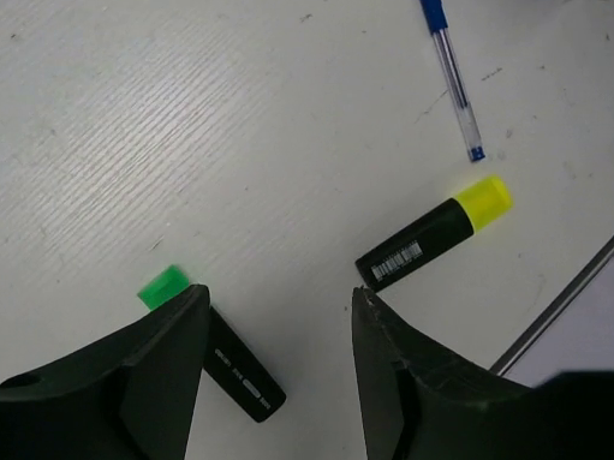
How far back from the lens is point (339, 199)? Answer in a sentence.
Along the camera's viewing axis, point (339, 199) is 29.2cm out.
Estimate depth: point (78, 456). Answer in a sentence.
The camera depth at point (78, 456) is 6.2cm.
How far away from the viewer does point (236, 231) sit? Answer in a sentence.
The range from the camera to point (236, 231) is 27.9cm.
Could you check which is nearer to the camera, point (184, 420) or point (254, 190)? Answer in a sentence.
From the camera's viewpoint, the closer of point (184, 420) and point (254, 190) is point (184, 420).
how far point (455, 171) from point (184, 420)
Answer in a sentence.
A string stretched from point (455, 171) to point (184, 420) would measure 24.4cm.
